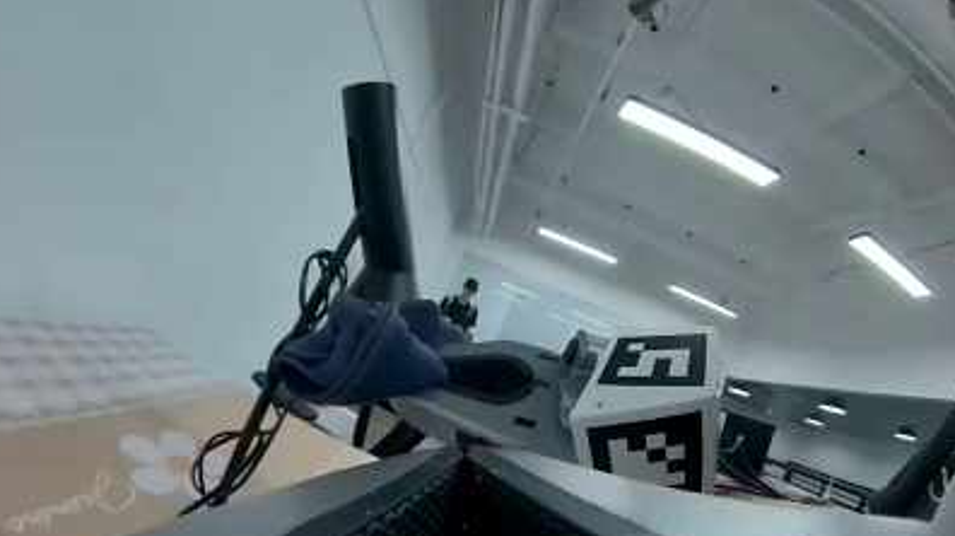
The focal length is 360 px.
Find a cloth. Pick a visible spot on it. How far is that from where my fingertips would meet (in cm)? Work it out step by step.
Where the fingertips would meet: at (485, 434), depth ≈ 11.0 cm
Cloth: at (375, 351), depth ≈ 20.6 cm
Ahead = object depth - fingertip depth = 20.6 - 11.0 = 9.6 cm
Right of the fingertips ≈ -5.7 cm
Down from the fingertips ≈ -0.4 cm
Distance = √(ahead² + right² + down²) = √(9.6² + (-5.7)² + (-0.4)²) = 11.2 cm
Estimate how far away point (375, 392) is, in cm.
20.4
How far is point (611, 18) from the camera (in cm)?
232.4
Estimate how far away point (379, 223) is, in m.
0.286
